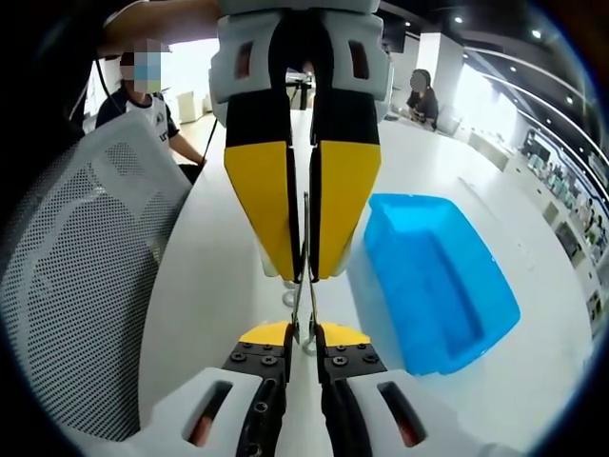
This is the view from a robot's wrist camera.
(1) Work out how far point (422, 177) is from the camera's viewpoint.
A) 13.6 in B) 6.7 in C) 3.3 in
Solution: A) 13.6 in
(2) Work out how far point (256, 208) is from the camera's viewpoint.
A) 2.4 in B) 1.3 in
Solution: A) 2.4 in
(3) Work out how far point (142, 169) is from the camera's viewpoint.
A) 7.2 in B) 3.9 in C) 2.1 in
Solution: A) 7.2 in
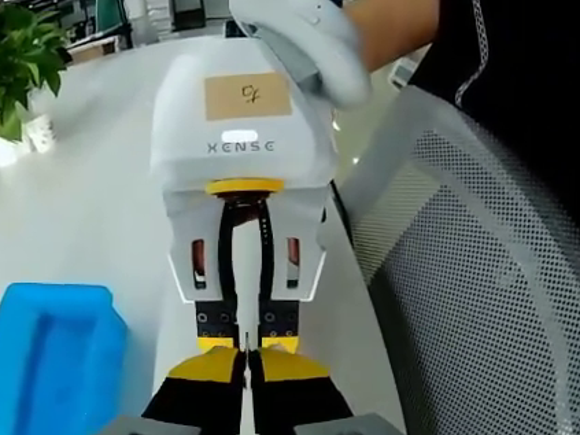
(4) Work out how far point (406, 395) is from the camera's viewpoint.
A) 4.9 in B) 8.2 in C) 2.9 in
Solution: B) 8.2 in
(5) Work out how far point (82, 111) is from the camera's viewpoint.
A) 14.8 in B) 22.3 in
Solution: B) 22.3 in
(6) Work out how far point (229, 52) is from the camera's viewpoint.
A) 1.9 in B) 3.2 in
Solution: B) 3.2 in
